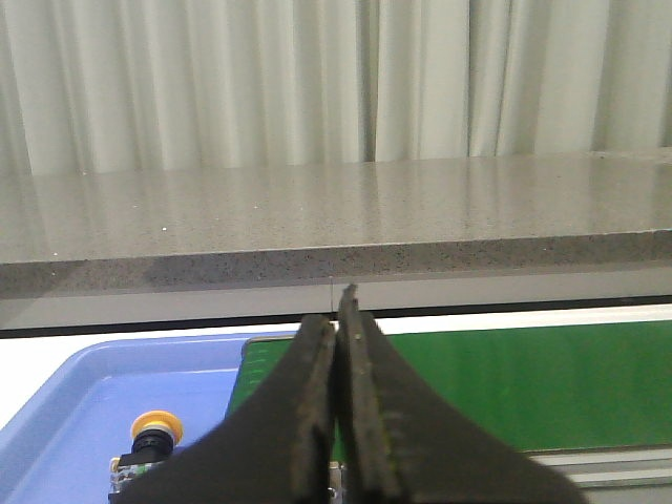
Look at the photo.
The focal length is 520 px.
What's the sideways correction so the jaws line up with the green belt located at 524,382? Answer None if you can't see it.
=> Approximately 5.3 inches right.
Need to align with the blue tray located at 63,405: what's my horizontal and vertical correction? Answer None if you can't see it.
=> The move is 9.2 inches left and 9.1 inches down.
